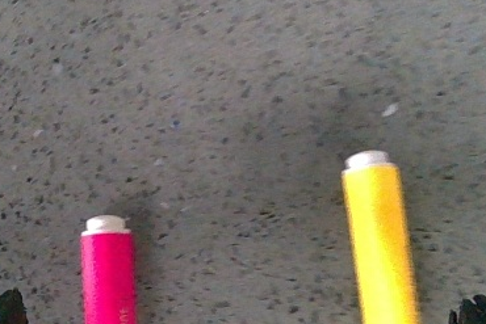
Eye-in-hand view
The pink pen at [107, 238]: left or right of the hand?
left
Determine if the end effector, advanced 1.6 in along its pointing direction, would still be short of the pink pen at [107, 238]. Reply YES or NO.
YES
